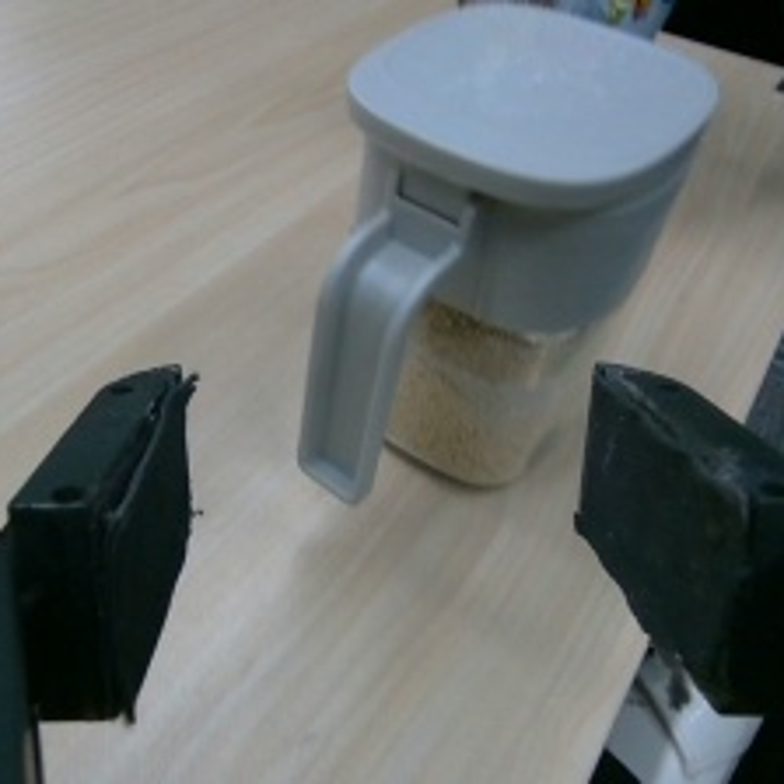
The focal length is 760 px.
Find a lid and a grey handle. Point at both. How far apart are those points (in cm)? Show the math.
Lid: pixel (533, 103), depth ≈ 17.1 cm
Grey handle: pixel (404, 250), depth ≈ 17.2 cm
Offset in the image plane ≈ 4.4 cm
Depth offset = 17.2 - 17.1 = 0.1 cm
Total distance = √(offset in the image plane² + depth offset²) = √(4.4² + 0.1²) = 4.4 cm
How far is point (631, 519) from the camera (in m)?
0.089
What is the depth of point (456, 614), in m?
0.207
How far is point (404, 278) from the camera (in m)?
0.168
